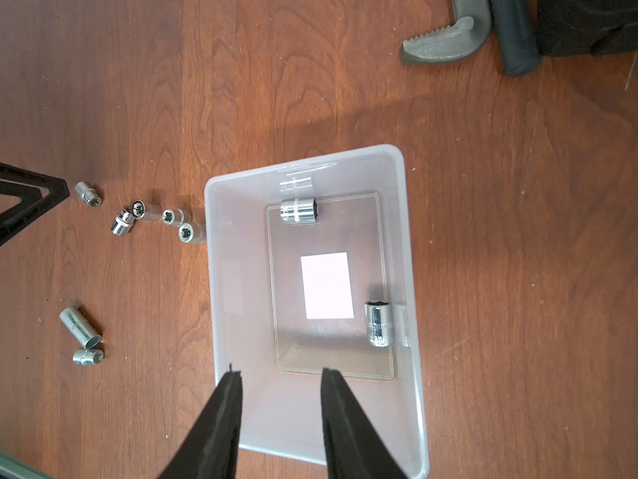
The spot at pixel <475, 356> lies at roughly 0.192 metres from the camera.
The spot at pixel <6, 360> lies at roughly 0.293 metres from the camera.
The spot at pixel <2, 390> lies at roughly 0.296 metres from the camera.
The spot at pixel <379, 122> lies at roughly 0.202 metres from the camera.
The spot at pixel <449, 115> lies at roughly 0.194 metres from the camera.
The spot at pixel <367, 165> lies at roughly 0.151 metres from the camera.
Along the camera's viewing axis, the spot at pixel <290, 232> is 0.213 metres out.
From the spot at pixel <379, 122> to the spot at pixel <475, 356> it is 0.161 metres.
